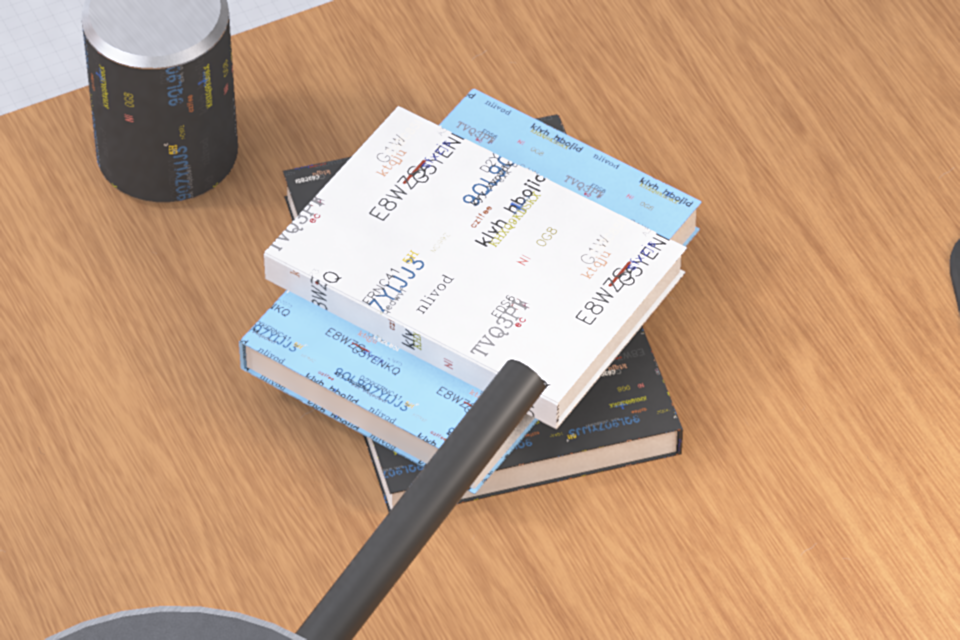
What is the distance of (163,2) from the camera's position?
2.061 metres

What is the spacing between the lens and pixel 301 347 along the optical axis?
200.6 cm

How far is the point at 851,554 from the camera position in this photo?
197.8cm

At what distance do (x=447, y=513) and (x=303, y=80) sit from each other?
40.5 centimetres

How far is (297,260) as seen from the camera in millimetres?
2016

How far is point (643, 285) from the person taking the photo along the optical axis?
2.005 meters

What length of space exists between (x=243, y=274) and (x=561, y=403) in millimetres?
210

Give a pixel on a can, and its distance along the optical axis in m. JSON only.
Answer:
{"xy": [161, 95], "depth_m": 2.054}

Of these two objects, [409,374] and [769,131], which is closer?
[409,374]

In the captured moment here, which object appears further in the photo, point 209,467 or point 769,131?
point 769,131

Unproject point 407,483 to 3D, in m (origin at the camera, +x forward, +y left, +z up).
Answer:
(1.980, 0.035, -0.079)

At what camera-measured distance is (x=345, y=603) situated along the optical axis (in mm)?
1814

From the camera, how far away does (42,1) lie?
3209 mm

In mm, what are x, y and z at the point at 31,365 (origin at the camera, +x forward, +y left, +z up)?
(2053, 224, -23)

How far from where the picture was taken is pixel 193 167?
2.101m

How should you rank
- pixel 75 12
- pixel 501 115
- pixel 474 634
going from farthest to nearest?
1. pixel 75 12
2. pixel 501 115
3. pixel 474 634

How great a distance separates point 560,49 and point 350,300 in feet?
0.839

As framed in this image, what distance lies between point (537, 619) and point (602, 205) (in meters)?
0.231
